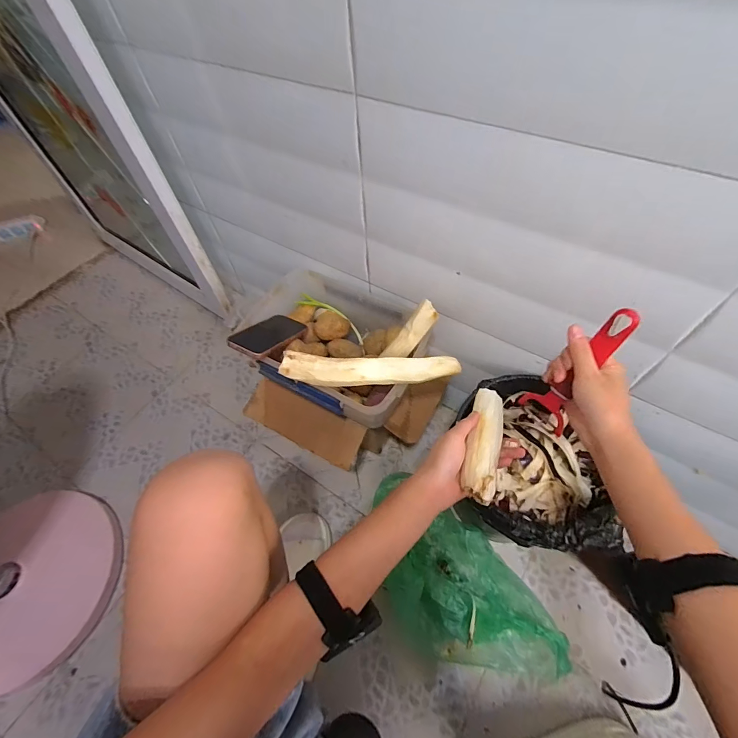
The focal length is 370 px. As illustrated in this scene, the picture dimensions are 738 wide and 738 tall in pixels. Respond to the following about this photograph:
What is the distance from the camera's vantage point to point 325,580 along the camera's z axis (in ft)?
1.158

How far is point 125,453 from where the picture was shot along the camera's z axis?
88.7cm

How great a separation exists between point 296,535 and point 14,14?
103.1 cm

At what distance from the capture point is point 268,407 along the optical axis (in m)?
0.713

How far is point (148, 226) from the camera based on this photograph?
0.956 metres

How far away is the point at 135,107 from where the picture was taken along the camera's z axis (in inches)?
26.84

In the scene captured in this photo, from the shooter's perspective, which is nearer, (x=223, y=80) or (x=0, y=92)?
(x=223, y=80)

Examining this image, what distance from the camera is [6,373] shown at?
3.422 ft

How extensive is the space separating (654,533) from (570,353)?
0.583ft

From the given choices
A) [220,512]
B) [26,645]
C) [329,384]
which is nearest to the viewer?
[220,512]

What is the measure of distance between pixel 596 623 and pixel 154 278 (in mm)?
1524

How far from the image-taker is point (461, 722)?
0.590 metres

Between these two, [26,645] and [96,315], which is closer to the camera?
[26,645]

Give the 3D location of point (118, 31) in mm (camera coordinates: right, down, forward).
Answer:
(-407, -547, 597)

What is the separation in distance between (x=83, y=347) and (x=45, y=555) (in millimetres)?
633

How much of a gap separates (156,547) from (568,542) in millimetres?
477

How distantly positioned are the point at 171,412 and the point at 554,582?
0.939m

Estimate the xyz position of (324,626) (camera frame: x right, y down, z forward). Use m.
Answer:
(-0.041, 0.235, 0.335)

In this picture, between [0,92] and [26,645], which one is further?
[0,92]

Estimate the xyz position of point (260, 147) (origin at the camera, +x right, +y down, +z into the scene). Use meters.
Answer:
(-0.226, -0.462, 0.768)

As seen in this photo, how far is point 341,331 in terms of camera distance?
722mm

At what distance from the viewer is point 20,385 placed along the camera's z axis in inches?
40.26

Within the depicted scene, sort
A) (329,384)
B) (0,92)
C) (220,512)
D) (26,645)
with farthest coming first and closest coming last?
(0,92) > (26,645) > (329,384) > (220,512)
